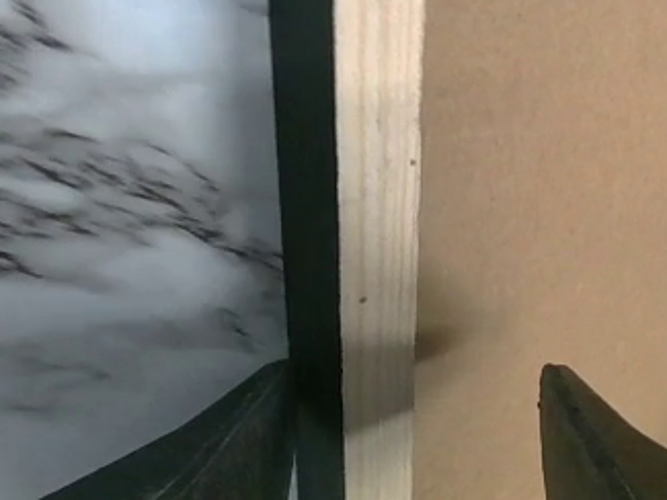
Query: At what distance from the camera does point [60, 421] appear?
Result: Approx. 13.6 cm
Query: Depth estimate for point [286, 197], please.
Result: Approx. 13.7 cm
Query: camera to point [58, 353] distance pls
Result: Approx. 13.1 cm
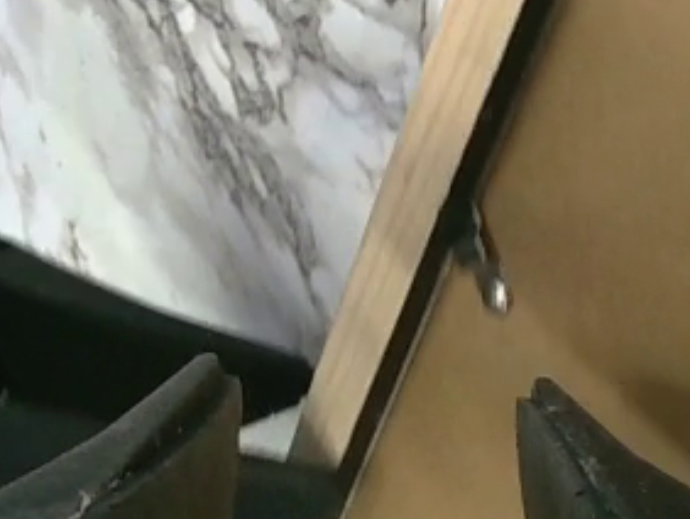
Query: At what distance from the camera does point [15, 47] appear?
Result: Approx. 34.0 cm
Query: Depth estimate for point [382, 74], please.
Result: Approx. 19.9 cm
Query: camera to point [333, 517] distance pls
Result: Approx. 20.9 cm
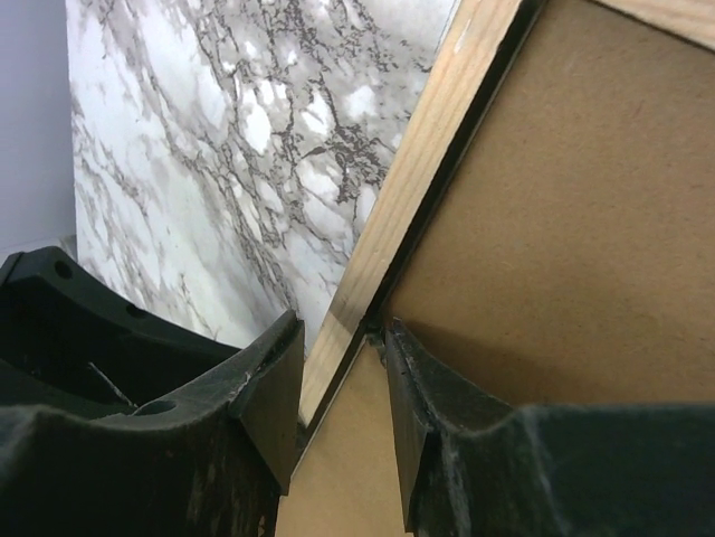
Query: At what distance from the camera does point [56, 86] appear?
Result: Approx. 43.7 cm
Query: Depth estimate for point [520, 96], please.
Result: Approx. 10.5 cm
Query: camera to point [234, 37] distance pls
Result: Approx. 20.1 cm
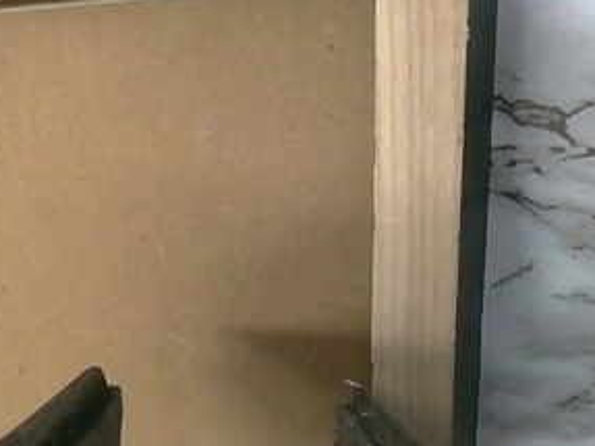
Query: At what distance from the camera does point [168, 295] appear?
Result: Approx. 17.4 cm
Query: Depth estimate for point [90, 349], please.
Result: Approx. 18.5 cm
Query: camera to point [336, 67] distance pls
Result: Approx. 15.1 cm
